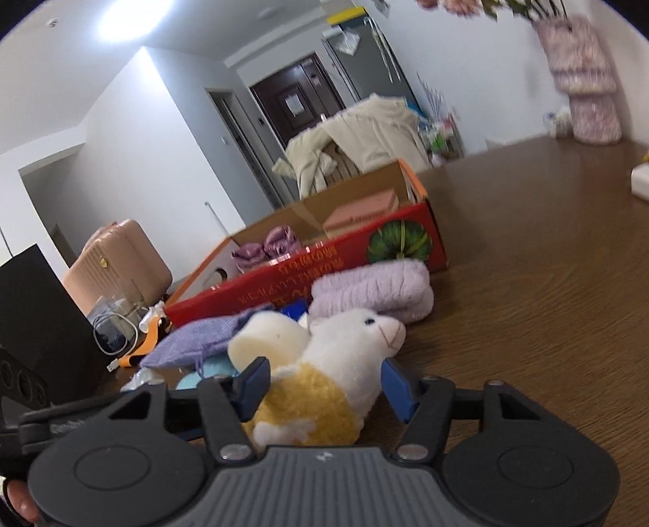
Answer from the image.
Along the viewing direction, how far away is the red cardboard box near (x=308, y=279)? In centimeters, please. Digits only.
28.3
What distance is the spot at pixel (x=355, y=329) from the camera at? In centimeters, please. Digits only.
18.0
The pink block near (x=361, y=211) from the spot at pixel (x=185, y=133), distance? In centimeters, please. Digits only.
274.9
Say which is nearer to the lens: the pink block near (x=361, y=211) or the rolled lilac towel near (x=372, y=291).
rolled lilac towel
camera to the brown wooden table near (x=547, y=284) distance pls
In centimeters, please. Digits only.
18.3
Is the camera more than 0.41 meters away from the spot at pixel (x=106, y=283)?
Yes
